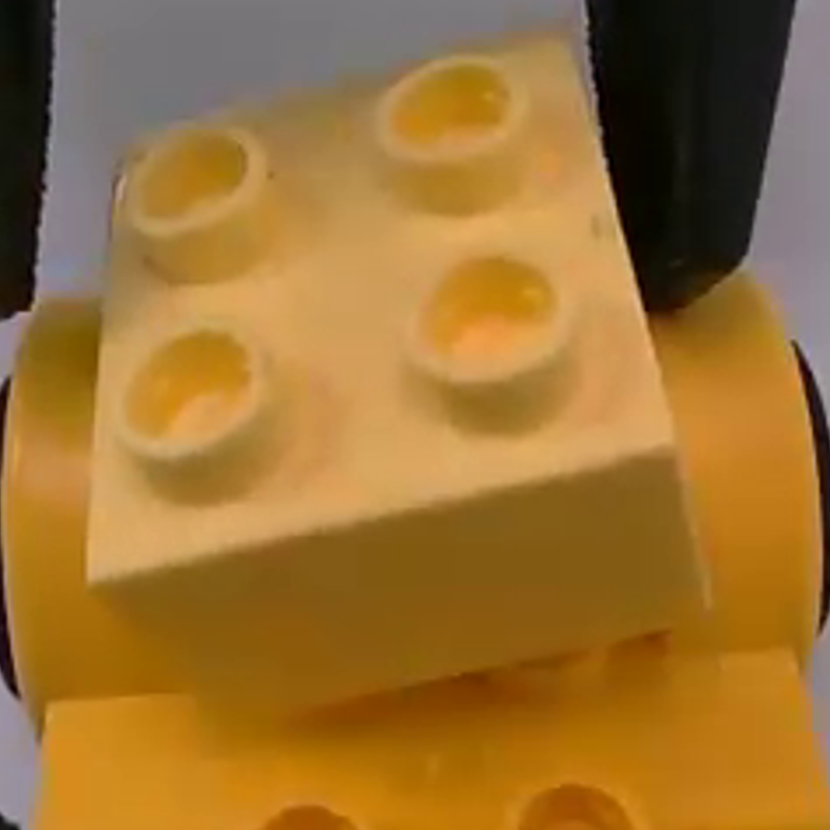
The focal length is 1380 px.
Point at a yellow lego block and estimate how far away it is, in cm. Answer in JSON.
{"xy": [390, 471], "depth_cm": 7.4}
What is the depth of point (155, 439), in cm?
7.6
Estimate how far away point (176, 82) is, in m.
0.170
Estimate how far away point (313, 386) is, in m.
0.080
